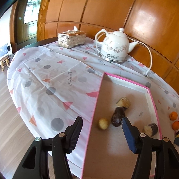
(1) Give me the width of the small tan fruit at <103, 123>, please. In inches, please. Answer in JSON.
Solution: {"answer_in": 0.9}
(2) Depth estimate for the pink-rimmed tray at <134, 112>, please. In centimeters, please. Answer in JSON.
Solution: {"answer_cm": 23.4}
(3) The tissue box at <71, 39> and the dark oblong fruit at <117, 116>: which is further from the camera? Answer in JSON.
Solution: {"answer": "tissue box"}
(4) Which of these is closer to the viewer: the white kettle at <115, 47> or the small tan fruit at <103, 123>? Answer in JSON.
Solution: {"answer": "small tan fruit"}
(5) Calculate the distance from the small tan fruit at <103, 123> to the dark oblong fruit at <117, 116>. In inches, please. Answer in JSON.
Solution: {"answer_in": 1.3}
